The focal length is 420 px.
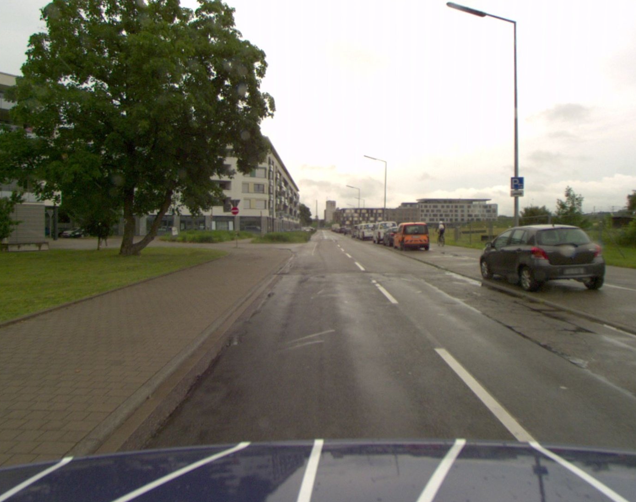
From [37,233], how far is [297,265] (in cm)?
3323

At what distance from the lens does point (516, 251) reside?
10.2m

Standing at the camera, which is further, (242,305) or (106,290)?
(106,290)

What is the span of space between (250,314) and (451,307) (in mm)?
4036

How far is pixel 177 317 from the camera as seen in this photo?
7.66 metres

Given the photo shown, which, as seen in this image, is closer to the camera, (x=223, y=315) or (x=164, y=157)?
(x=223, y=315)

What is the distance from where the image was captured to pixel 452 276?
14172 millimetres

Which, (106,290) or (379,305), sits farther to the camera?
(106,290)

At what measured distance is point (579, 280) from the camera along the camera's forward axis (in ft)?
29.9

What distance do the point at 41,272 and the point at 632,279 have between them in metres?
17.7

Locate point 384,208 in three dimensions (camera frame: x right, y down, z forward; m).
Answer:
(6.93, -4.53, 43.50)

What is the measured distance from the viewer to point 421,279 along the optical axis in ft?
42.5

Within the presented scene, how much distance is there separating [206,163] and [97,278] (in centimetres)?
776

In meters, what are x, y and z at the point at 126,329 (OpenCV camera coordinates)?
(-3.05, 1.24, 6.74)

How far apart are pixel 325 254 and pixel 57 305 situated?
16062 millimetres

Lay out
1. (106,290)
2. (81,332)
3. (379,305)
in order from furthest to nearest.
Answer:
(106,290)
(379,305)
(81,332)

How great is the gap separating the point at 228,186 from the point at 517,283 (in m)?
67.6

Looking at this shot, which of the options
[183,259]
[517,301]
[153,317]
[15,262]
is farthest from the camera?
[183,259]

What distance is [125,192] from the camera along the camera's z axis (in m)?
19.2

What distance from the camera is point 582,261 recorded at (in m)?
9.15

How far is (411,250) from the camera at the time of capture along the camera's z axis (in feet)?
87.2

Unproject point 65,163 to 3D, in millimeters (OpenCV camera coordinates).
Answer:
(-8979, -3123, 14783)

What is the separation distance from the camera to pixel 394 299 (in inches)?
375
